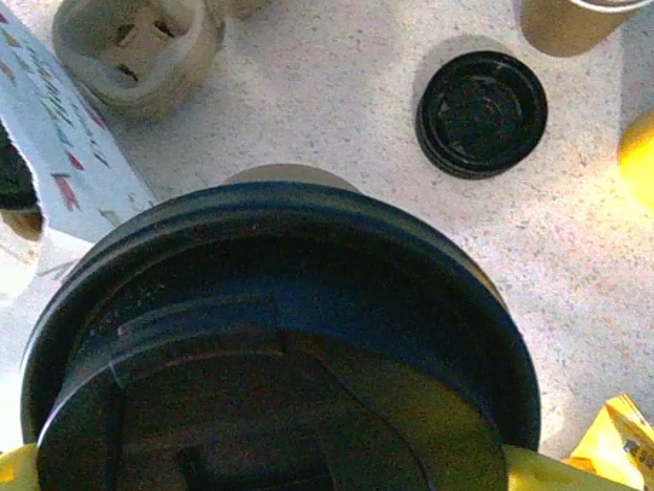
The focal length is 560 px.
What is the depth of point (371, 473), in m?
0.077
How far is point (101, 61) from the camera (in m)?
0.441
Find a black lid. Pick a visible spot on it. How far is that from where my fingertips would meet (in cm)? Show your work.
Where the fingertips would meet: pixel (277, 481), depth ≈ 9.3 cm
Black lid: pixel (484, 108), depth ≈ 41.5 cm
Ahead = object depth − fingertip depth = 41.5 − 9.3 = 32.2 cm
Right of the fingertips ≈ 15.9 cm
Down from the fingertips ≈ -15.9 cm
Distance = √(ahead² + right² + down²) = √(32.2² + 15.9² + (-15.9)²) = 39.3 cm
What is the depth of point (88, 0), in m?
0.410
